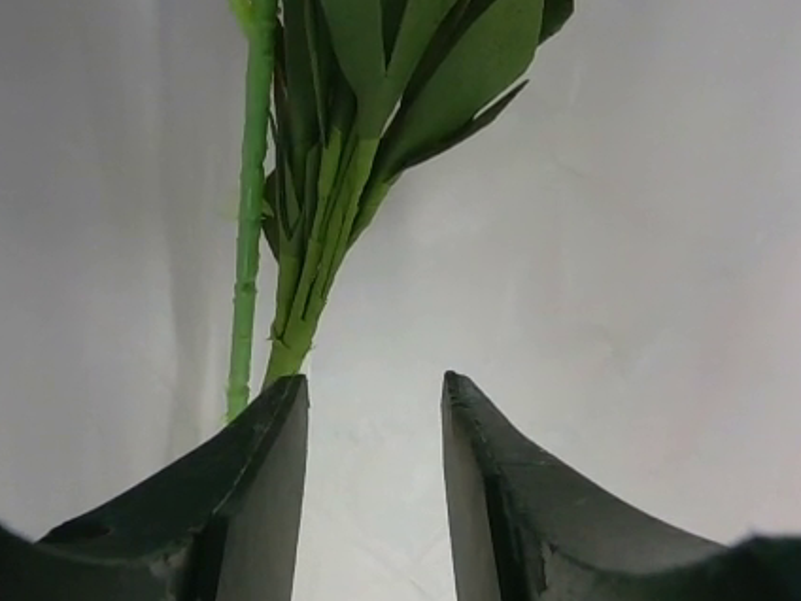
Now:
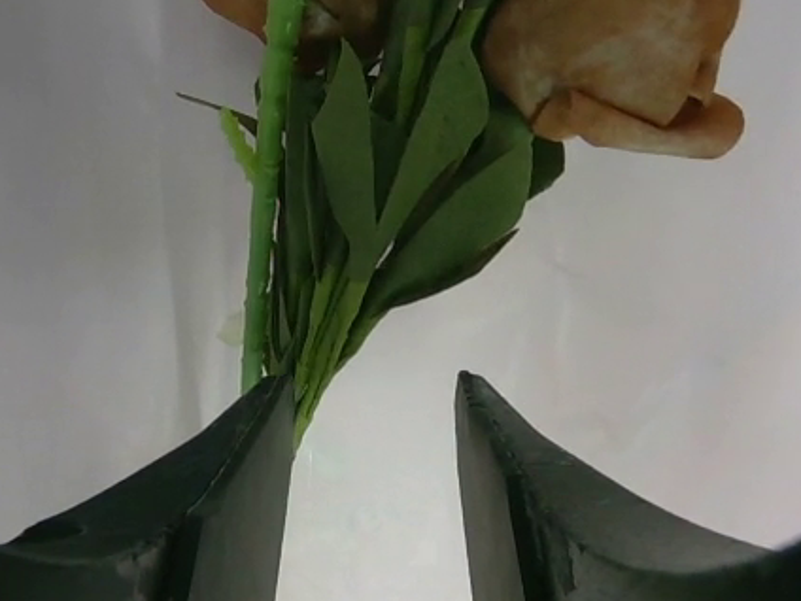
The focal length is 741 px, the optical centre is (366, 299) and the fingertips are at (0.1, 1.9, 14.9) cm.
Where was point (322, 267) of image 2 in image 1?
[328, 131]
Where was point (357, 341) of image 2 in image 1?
[370, 210]
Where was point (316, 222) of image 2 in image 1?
[321, 76]
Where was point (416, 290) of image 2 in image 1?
[428, 148]
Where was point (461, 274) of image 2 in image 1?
[473, 128]
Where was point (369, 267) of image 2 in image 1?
[378, 126]
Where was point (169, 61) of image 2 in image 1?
out of view
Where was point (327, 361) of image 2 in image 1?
[339, 235]
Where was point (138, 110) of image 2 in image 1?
out of view
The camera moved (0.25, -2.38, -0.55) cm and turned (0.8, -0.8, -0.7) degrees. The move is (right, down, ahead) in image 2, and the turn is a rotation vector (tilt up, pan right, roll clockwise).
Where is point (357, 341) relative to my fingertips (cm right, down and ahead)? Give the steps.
Match in image 1: (370, 210)
Lens distortion: small
Without the rotation = (370, 210) rotated by (-0.8, 0.8, 0.7) degrees = (381, 221)
Parallax in y = 221 - 341 = -120 px
Pixels from centre = 221 - 299 = -78 px
Depth = (focal length × move down - pixels from centre × move ahead) / parallax = (741 × (-2.38) - (-78) × (-0.55)) / (-120) = (-1763.58 - 42.9) / (-120) = -1806.48 / (-120) = 15.1 cm
Right of the camera = (x - centre x) × depth / focal length = (357 - 366) × 15.1 / 741 = -0.2 cm
Down from the camera = (y - centre y) × depth / focal length = (341 - 299) × 15.1 / 741 = 0.9 cm
From the fingertips = (right, down, depth) - fingertips = (-0.2, 0.9, 15.1) - (0.1, 1.9, 14.9) = (-0.3, -1.0, 0.2) cm
If I closed now, would that point be between the fingertips? maybe
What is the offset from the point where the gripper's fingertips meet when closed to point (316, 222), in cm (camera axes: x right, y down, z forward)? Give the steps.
Match in image 1: (321, 76)
Lens distortion: small
Without the rotation = (321, 76) rotated by (-0.8, 0.8, 0.7) degrees = (334, 87)
Parallax in y = 87 - 222 = -135 px
Pixels from centre = 87 - 299 = -212 px
Depth = (focal length × move down - pixels from centre × move ahead) / parallax = (741 × (-2.38) - (-212) × (-0.55)) / (-135) = (-1763.58 - 116.6) / (-135) = -1880.18 / (-135) = 13.9 cm
Right of the camera = (x - centre x) × depth / focal length = (316 - 366) × 13.9 / 741 = -0.9 cm
Down from the camera = (y - centre y) × depth / focal length = (222 - 299) × 13.9 / 741 = -1.4 cm
From the fingertips = (right, down, depth) - fingertips = (-0.9, -1.4, 13.9) - (0.1, 1.9, 14.9) = (-1.0, -3.3, -1.0) cm
If I closed now, would that point be between the fingertips? no
